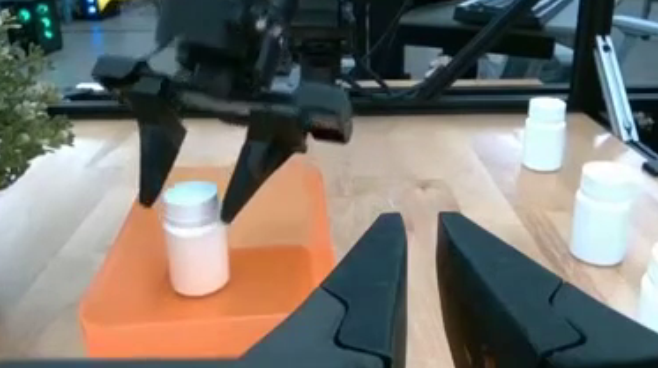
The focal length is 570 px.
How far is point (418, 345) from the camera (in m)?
0.35
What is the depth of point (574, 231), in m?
0.44
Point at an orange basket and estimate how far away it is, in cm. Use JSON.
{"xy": [156, 326], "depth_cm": 27.7}
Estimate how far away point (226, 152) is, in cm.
64.3
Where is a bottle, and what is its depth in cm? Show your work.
Location: (194, 229)
Edge pixels: (189, 181), (203, 295)
Size in pixels = √((203 - 189)² + (295 - 181)²) = 115 px
True size ≈ 7.9 cm
Depth = focal length × true size / size in pixels = 570 × 7.9 / 115 = 39.2 cm
